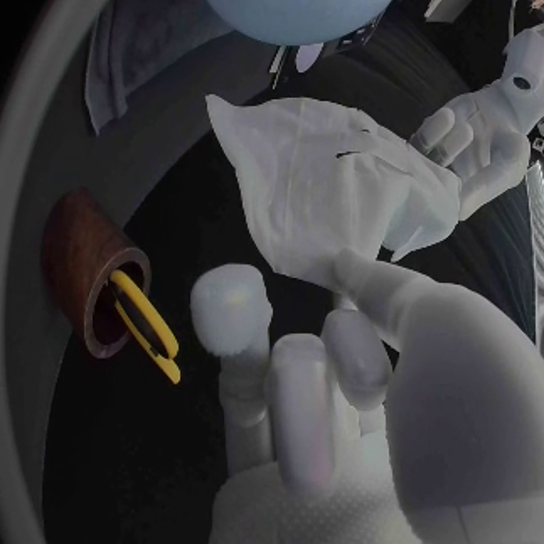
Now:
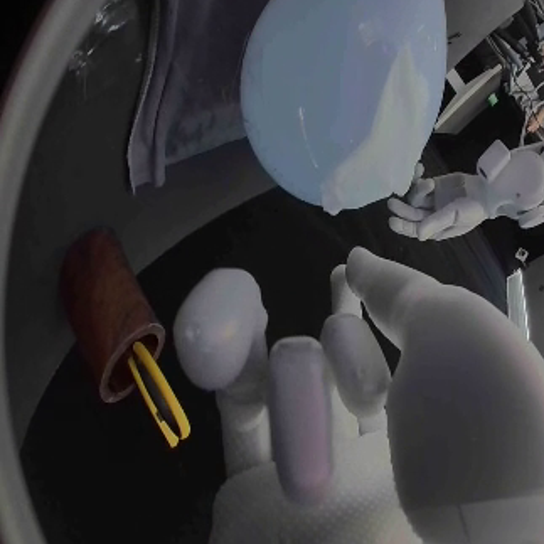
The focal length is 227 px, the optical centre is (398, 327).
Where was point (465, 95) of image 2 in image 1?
out of view
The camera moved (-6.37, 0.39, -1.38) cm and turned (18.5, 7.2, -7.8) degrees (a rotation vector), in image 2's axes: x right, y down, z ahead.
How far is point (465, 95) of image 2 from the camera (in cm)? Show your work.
Match in image 1: out of view, so can't triangulate
Depth: about 109.5 cm
